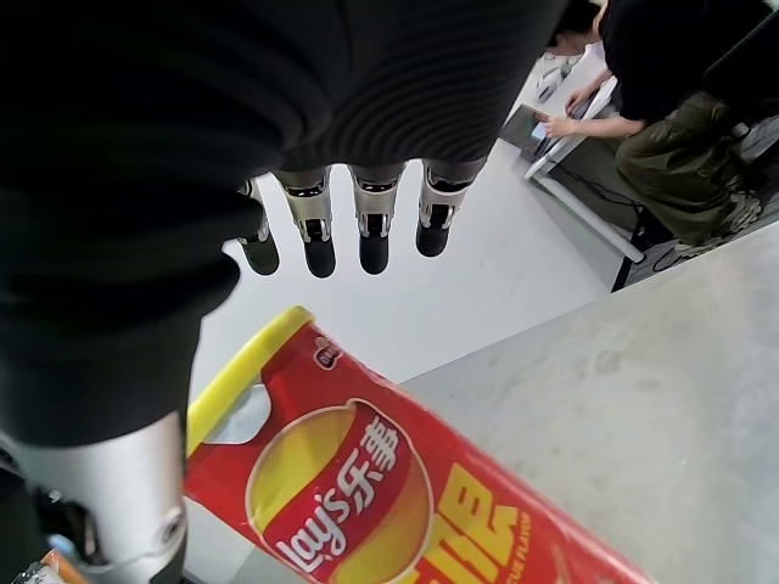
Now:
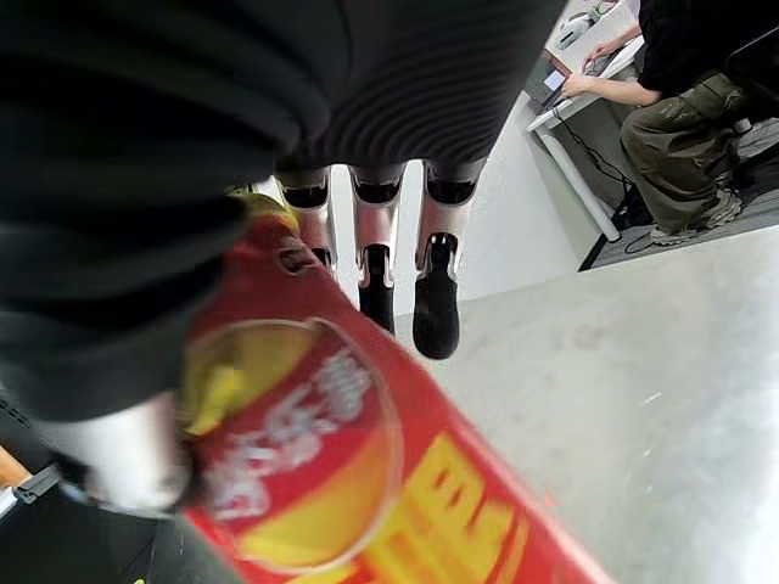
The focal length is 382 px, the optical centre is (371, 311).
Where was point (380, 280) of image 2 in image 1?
moved
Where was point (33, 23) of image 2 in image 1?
on the gripper
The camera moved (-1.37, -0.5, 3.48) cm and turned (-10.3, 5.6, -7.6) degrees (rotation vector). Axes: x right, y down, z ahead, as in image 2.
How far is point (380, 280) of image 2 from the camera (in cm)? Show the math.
Same point in image 1: it moved, so can't triangulate
Depth ~ 15.2 cm
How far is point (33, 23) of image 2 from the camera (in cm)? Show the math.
Same point in image 1: it moves with the camera, so can't triangulate
Depth ~ 3.5 cm
